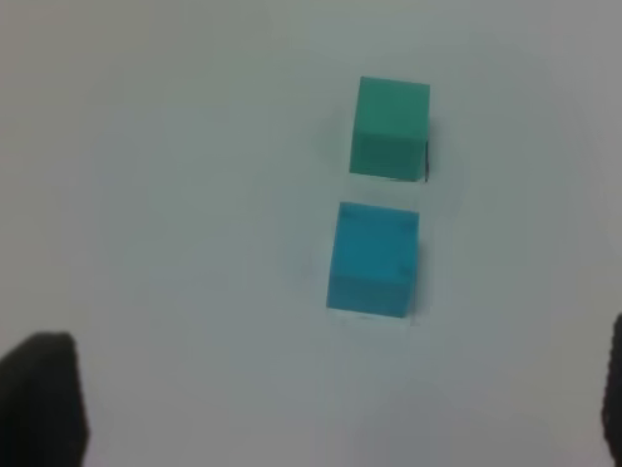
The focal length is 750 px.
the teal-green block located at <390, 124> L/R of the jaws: right
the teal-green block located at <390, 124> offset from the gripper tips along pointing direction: 279mm
